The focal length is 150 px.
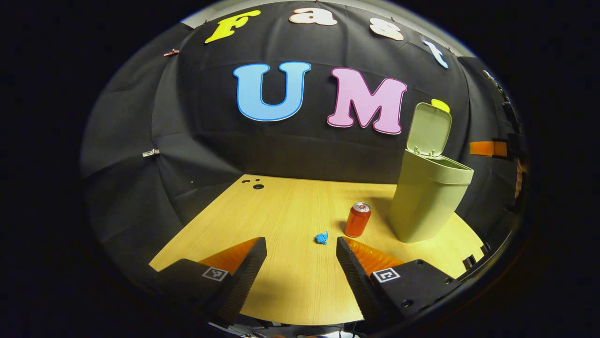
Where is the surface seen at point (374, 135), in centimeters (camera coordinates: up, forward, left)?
(18.9, 59.6, -33.4)

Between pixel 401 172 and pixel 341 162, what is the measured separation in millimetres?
322

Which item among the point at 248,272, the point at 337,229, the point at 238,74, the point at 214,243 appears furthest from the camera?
the point at 238,74

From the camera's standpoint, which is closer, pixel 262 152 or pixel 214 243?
pixel 214 243

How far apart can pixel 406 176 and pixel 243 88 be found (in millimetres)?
741

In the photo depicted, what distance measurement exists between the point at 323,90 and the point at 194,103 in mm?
637

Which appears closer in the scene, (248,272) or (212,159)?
(248,272)

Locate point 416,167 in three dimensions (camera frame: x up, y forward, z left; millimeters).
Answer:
(16, 320, -317)

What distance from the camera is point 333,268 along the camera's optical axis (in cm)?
29.3

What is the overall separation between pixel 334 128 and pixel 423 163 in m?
0.416

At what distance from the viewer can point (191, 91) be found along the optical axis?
515mm

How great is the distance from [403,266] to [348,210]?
50.8 centimetres

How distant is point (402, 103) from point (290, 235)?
746 mm

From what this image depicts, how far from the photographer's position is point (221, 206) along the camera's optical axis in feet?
1.694

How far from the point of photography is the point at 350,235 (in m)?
0.407

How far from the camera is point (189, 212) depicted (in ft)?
2.159

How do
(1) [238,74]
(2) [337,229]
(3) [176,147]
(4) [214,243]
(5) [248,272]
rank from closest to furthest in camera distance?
(5) [248,272] → (4) [214,243] → (2) [337,229] → (1) [238,74] → (3) [176,147]

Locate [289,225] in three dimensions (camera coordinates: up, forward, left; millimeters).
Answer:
(-194, 457, 35)

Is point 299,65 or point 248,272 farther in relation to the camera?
point 299,65

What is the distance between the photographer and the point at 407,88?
44.4 cm

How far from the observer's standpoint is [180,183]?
0.615 m

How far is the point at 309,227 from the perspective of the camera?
45.0cm

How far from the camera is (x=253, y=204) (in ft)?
1.827
